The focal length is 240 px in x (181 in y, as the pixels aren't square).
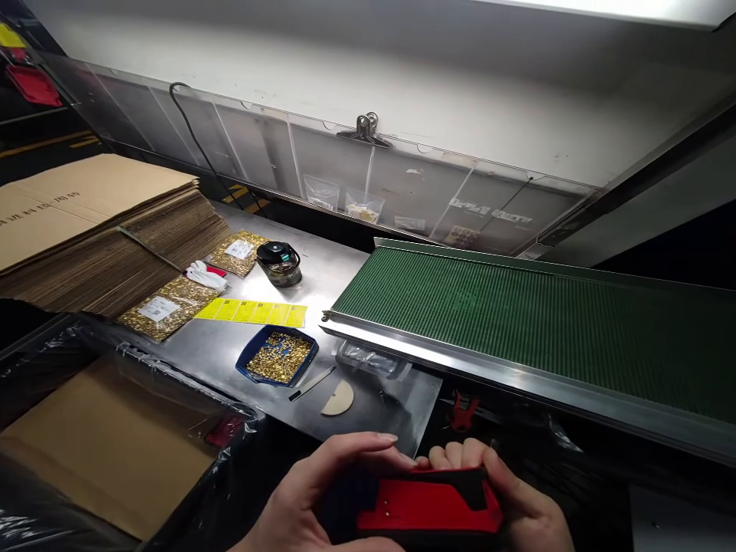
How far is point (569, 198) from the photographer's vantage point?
486 mm

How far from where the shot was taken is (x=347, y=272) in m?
0.864

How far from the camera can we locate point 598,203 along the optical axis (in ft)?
1.449

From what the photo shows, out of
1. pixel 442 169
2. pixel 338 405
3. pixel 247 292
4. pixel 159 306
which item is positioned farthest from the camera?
pixel 247 292

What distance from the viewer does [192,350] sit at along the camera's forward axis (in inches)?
26.31

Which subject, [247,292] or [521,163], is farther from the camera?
[247,292]

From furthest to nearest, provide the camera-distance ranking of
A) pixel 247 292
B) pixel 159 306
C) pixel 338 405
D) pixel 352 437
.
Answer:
1. pixel 247 292
2. pixel 159 306
3. pixel 338 405
4. pixel 352 437

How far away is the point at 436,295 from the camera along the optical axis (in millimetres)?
575

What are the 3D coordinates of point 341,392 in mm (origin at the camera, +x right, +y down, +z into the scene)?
(-69, 385, 605)

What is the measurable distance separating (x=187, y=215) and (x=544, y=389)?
3.255 ft

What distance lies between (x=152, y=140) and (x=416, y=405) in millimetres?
1382

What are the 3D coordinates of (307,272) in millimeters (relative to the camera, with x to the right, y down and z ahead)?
(-218, -20, 862)

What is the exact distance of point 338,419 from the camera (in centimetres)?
59.3

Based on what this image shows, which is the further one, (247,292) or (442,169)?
(247,292)

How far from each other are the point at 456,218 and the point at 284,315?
1.998ft

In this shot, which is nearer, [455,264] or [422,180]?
[422,180]

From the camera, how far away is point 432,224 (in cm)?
67.5

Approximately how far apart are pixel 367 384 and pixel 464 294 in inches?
15.84

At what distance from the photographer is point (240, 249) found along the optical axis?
2.732 ft

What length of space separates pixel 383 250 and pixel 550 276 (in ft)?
1.364

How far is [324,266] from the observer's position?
2.865ft

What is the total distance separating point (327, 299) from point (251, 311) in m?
0.239

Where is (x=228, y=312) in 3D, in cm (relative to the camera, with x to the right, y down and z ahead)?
(-42.8, 14.7, 72.6)
